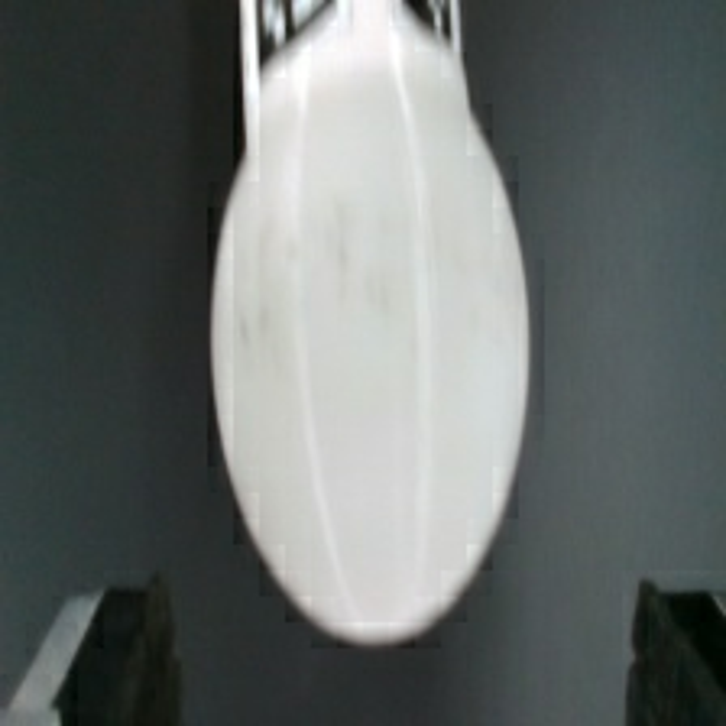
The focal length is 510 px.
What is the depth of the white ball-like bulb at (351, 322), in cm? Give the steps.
Physical size: about 5.3 cm
Edges: (212, 322), (526, 322)
Size in the image = 526 - 212 = 314 px
Depth = focal length * physical size / size in the image = 510 * 5.3 / 314 = 8.6 cm
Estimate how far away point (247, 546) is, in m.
0.129
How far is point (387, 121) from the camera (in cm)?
8.2
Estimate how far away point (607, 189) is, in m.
0.140
